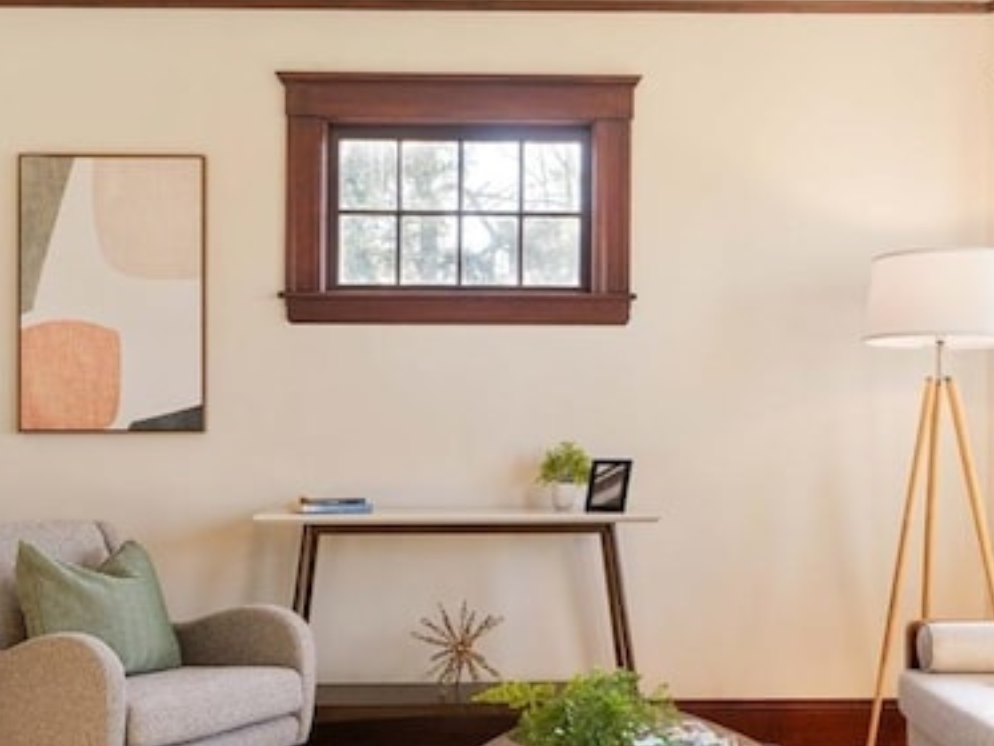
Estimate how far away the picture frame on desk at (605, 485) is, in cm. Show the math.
Edge pixels: (608, 458), (608, 513)
True span ≈ 18.0 cm
Span in pixels = 513 - 458 = 55 px
Focal length ≈ 1060 px
Depth = focal length · true span / span in pixels = 1060 · 18.0 / 55 = 346.9 cm
